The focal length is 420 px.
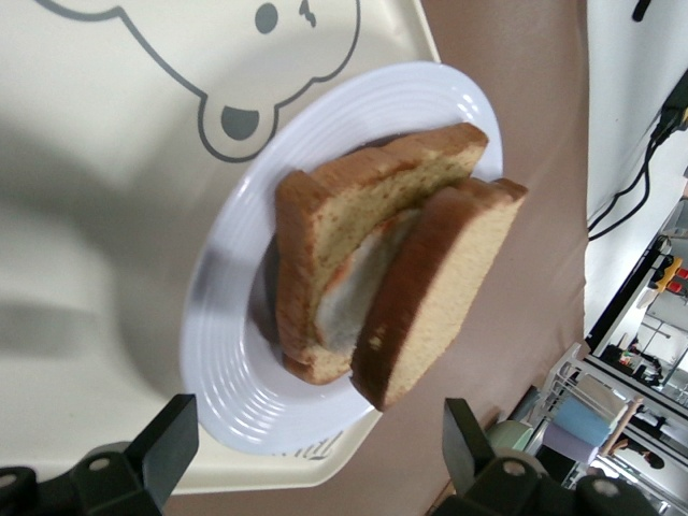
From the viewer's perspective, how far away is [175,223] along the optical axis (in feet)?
0.547

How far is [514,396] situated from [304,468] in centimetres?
62.0

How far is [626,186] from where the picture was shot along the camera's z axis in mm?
696

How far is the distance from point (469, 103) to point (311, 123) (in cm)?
9.4

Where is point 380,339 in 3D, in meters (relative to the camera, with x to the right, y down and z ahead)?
(0.013, 0.030, 0.161)

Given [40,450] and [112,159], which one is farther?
[40,450]

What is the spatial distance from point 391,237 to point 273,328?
3.04 inches

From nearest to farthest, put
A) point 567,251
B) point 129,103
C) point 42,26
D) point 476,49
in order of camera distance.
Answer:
point 42,26
point 129,103
point 476,49
point 567,251

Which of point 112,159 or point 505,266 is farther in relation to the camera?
point 505,266

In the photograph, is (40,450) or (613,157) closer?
(40,450)

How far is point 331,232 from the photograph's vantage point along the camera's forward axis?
0.516ft

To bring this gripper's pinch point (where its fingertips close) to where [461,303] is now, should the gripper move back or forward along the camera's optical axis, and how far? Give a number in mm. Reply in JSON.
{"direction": "forward", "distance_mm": 47}

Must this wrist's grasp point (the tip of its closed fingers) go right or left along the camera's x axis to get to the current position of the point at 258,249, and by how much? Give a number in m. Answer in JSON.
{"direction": "left", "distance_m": 0.024}

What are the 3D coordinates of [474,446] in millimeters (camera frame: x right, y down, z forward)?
(36, 52, 116)

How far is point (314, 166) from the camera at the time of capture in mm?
158

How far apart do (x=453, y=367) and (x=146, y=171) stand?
1.360 feet

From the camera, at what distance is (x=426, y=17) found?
0.211 metres

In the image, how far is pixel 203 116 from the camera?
0.155 meters

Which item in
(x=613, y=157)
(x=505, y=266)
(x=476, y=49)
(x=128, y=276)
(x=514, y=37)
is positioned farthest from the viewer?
(x=613, y=157)

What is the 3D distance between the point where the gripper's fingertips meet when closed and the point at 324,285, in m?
0.054

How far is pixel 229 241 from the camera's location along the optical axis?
148 mm

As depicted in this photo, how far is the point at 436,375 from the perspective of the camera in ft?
1.497

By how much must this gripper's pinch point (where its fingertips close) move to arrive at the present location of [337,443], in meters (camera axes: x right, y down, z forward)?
(0.001, 0.096, 0.199)

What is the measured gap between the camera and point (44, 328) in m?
0.149

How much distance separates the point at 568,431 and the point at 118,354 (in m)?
1.077

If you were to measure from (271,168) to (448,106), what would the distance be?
0.316 feet

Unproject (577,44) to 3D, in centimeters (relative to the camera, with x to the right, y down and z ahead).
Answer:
(19.0, -18.0, 34.1)
